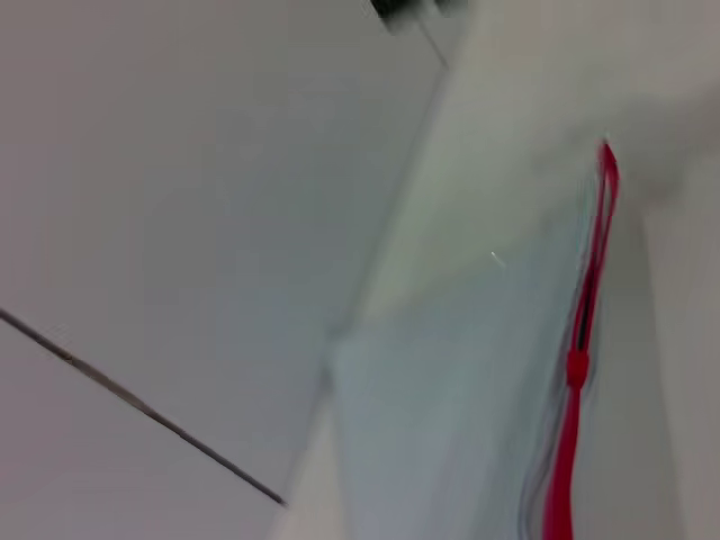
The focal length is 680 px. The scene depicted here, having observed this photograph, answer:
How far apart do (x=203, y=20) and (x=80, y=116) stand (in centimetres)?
9.9

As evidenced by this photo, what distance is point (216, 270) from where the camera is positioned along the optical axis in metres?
0.386

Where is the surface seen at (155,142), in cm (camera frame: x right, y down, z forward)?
(-10.2, -6.8, 35.8)

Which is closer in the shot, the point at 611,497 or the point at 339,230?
the point at 611,497

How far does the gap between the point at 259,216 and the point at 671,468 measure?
9.99 inches

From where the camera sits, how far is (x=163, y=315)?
1.175 ft

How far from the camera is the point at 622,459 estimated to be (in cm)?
29.7

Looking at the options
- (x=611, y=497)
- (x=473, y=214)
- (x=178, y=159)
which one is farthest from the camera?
(x=473, y=214)

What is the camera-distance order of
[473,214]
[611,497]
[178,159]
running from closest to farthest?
[611,497]
[178,159]
[473,214]

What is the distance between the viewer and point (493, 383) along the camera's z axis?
14.13 inches

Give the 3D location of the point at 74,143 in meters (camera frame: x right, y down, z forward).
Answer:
(-0.130, -0.061, 0.324)

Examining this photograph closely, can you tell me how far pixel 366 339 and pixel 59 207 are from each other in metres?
0.200

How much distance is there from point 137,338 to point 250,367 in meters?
0.075

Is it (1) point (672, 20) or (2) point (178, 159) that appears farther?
(1) point (672, 20)

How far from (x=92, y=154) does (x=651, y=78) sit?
0.338 meters

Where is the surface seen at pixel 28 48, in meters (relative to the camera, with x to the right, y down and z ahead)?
(-0.144, -0.100, 0.308)

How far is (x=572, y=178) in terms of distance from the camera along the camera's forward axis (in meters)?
0.420

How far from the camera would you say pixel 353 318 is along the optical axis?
0.456 meters

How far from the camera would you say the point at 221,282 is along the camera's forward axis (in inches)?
15.27

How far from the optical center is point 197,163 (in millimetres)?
378

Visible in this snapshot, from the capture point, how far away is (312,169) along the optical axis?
0.449 meters

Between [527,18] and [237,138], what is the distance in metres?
0.300
